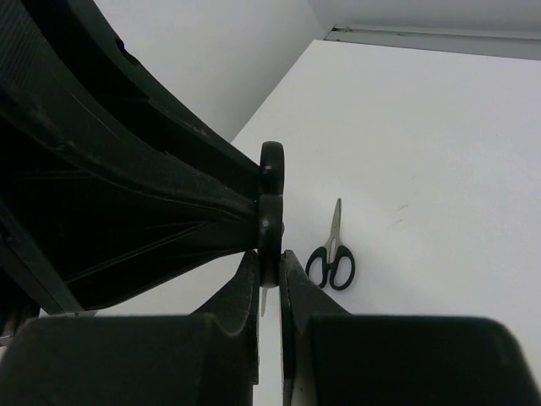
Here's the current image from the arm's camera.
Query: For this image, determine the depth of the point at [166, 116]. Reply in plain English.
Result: The estimated depth of the point at [166, 116] from the camera is 4.3 inches.
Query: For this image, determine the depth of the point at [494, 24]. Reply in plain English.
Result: The estimated depth of the point at [494, 24] from the camera is 16.8 inches.
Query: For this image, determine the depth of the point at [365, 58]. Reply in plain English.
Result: The estimated depth of the point at [365, 58] from the camera is 20.1 inches.
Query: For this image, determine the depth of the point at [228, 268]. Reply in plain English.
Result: The estimated depth of the point at [228, 268] from the camera is 18.2 inches.
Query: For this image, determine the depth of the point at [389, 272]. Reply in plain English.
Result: The estimated depth of the point at [389, 272] from the camera is 13.3 inches.
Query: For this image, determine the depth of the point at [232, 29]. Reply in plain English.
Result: The estimated depth of the point at [232, 29] from the camera is 24.0 inches.
